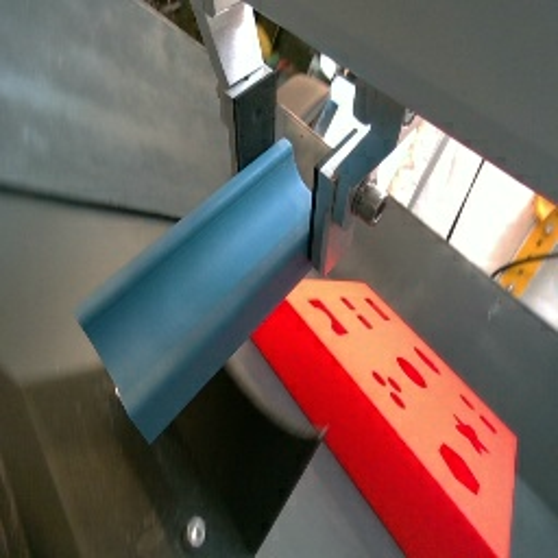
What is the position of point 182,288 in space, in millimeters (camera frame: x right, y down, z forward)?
(-29, 2, 110)

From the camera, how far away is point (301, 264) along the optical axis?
0.445 ft

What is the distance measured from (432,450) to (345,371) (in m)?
0.08

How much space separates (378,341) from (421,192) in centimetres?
33.1

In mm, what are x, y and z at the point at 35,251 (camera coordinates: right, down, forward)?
(-179, -15, 254)

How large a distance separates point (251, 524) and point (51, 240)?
0.746ft

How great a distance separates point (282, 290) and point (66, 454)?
0.12m

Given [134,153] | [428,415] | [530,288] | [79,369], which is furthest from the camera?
[530,288]

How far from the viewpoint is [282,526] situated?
0.21 m

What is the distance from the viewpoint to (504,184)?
559mm

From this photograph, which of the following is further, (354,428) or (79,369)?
(354,428)

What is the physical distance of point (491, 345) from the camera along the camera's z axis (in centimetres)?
48.4

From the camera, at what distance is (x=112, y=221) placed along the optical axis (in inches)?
13.53

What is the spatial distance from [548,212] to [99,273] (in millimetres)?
598

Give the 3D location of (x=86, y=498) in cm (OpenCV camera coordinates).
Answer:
(-8.4, 7.4, 15.2)

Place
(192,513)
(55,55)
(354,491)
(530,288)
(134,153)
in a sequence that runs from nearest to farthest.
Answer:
(192,513), (354,491), (55,55), (134,153), (530,288)

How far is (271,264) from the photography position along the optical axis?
0.12 m

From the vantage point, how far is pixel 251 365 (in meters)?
0.30

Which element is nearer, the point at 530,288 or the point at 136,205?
the point at 136,205

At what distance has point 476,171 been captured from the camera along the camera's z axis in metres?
0.57

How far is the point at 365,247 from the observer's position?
58.3cm

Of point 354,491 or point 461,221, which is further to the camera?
point 461,221

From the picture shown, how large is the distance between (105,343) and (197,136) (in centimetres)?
40.7
